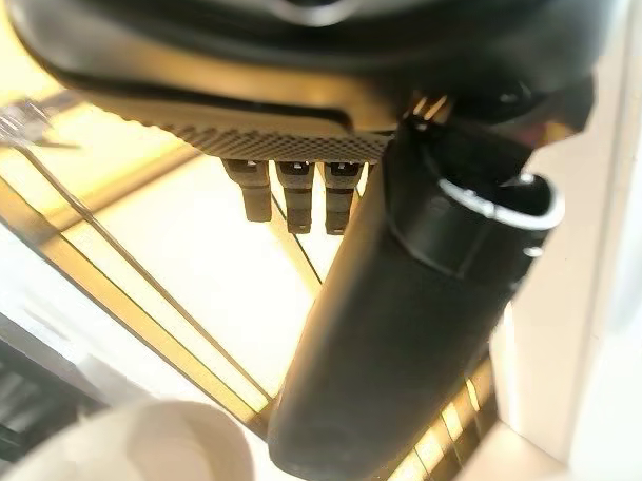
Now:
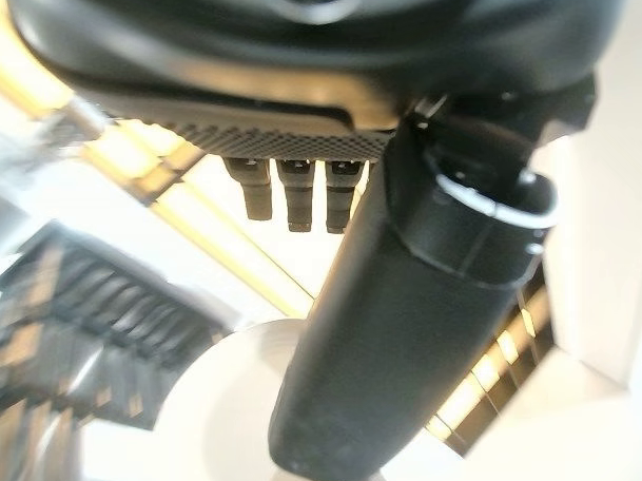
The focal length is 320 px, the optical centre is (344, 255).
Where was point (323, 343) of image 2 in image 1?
on the gripper
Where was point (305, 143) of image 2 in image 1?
on the gripper
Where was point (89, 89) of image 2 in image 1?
on the gripper
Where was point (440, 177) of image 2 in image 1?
on the gripper
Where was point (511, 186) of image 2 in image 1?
on the gripper
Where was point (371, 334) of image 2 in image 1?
on the gripper
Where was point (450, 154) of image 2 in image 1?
on the gripper
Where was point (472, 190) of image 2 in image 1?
on the gripper
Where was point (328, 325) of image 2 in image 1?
on the gripper
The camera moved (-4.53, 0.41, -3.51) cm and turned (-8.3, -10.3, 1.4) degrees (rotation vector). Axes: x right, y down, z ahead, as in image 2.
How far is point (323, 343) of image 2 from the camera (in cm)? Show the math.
In image 1: it moves with the camera, so can't triangulate
Estimated depth: about 6.6 cm
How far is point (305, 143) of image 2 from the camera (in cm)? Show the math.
In image 1: it moves with the camera, so can't triangulate
Estimated depth: about 7.8 cm
